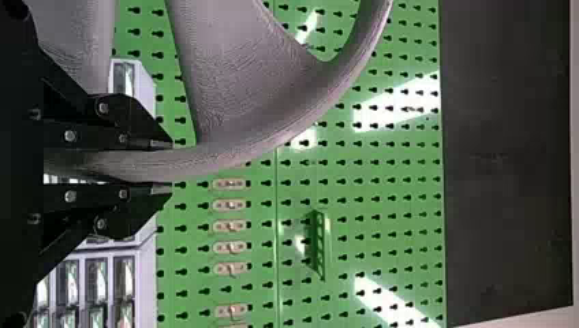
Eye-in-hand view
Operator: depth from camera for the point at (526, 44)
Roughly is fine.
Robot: The scene depth at the point at (526, 44) is 100 cm.
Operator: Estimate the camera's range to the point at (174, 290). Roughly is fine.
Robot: From the look of it, the point at (174, 290) is 65 cm from the camera.
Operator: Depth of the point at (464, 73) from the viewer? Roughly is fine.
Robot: The point at (464, 73) appears at a camera distance of 93 cm.
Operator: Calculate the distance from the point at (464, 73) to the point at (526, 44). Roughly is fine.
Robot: From the point at (464, 73) to the point at (526, 44) it is 28 cm.
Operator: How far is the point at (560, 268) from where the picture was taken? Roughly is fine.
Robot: Along the camera's viewing axis, the point at (560, 268) is 102 cm out.
